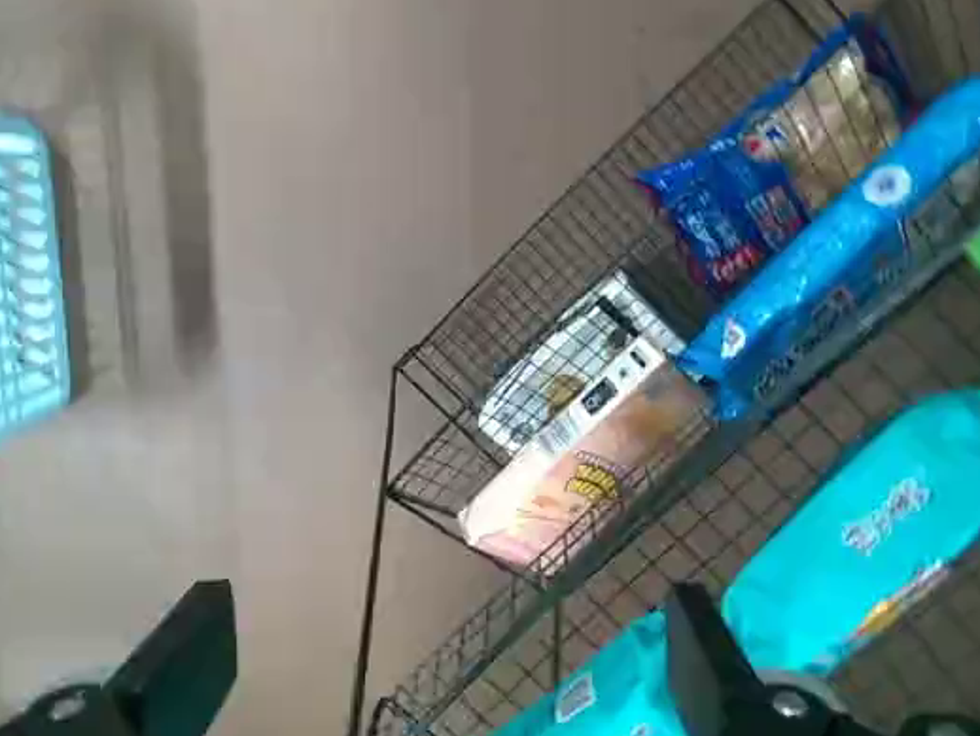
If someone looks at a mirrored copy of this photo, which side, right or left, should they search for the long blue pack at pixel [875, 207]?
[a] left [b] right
a
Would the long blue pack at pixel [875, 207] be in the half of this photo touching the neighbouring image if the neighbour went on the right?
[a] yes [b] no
a
